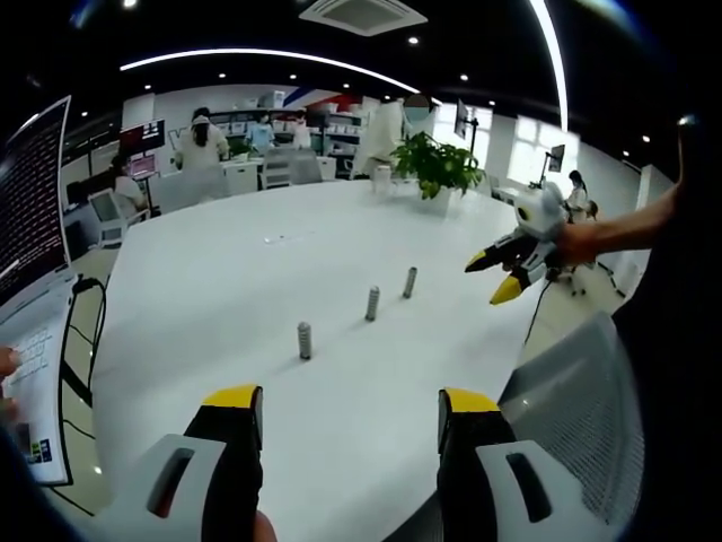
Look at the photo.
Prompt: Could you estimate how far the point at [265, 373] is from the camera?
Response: Close to 10 inches.

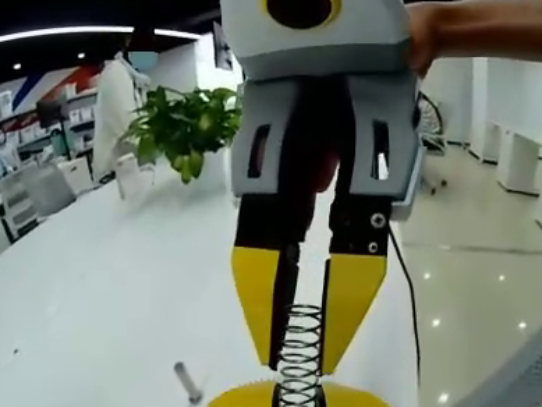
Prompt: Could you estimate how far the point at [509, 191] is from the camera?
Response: Close to 105 inches.

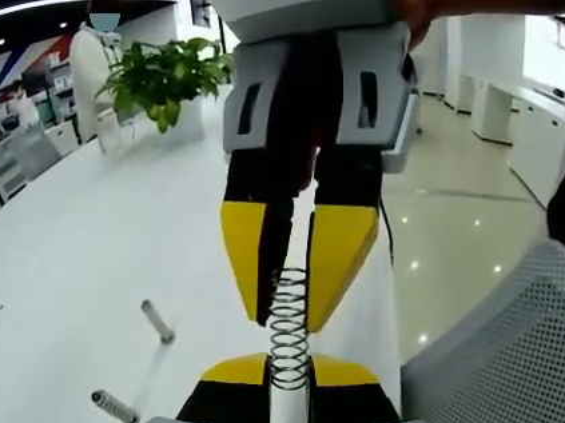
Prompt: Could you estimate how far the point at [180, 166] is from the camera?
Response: Close to 25 inches.

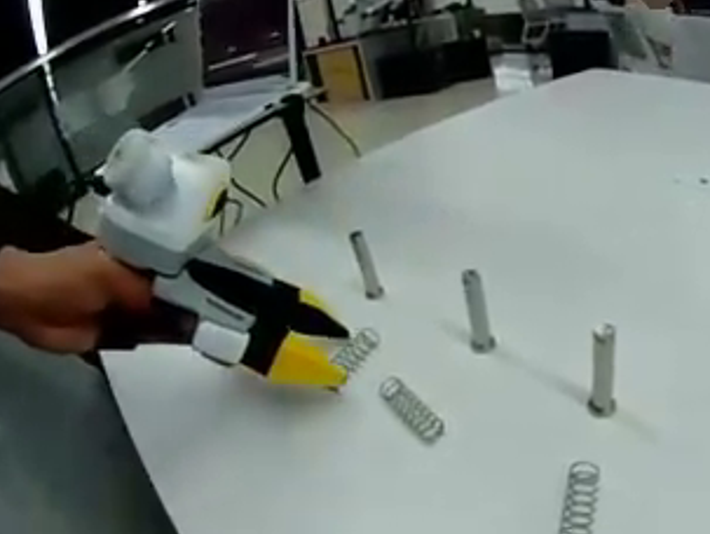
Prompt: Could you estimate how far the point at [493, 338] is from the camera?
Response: Close to 13 inches.

